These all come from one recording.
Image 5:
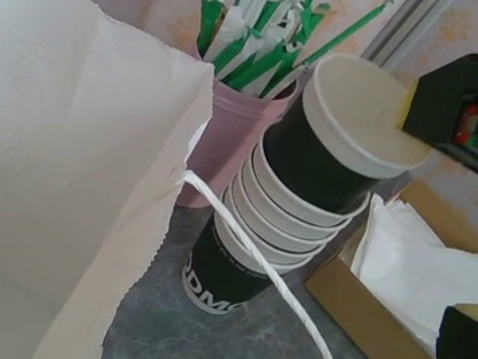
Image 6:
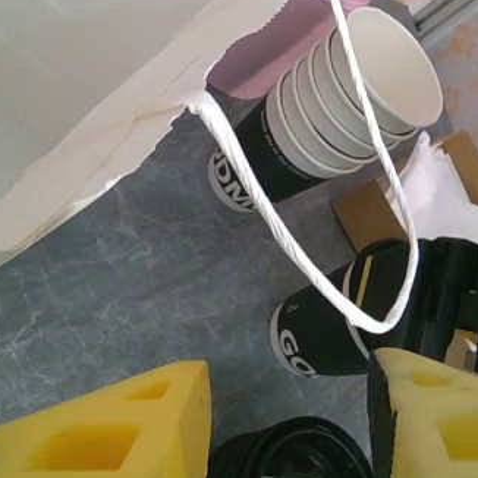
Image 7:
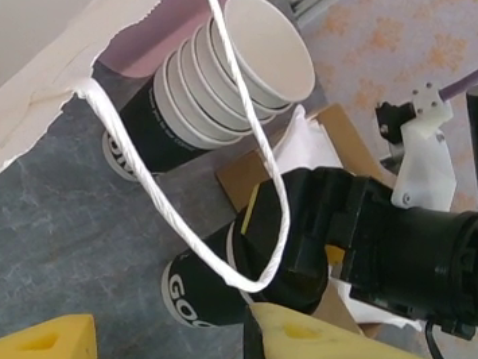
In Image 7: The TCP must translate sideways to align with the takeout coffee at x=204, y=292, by 2 cm to the right.
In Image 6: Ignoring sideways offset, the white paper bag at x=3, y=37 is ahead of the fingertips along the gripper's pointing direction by 26 cm.
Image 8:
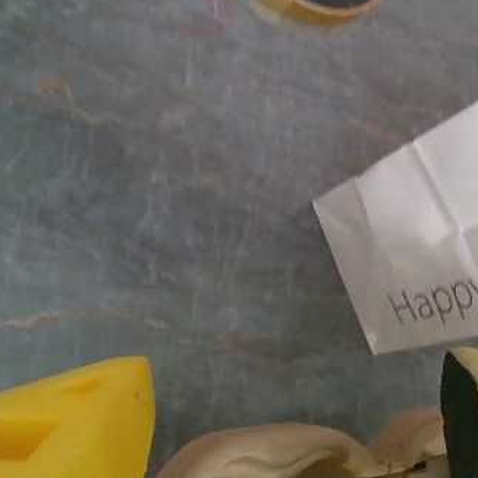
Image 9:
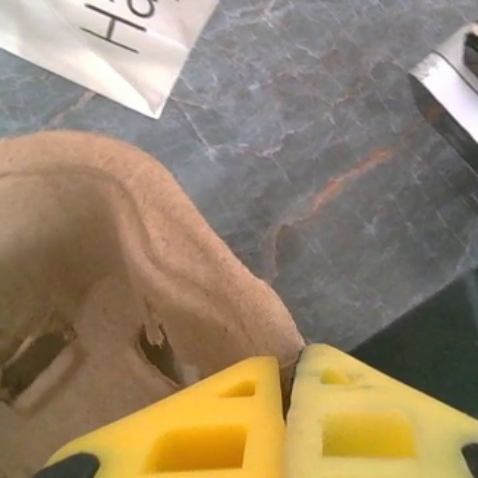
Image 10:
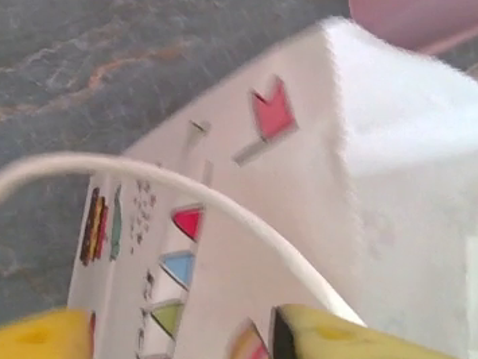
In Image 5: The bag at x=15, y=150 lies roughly 25 cm from the fingertips.
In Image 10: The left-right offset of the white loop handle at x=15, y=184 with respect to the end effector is 10 cm to the left.
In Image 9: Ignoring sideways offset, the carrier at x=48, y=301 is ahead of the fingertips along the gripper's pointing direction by 4 cm.
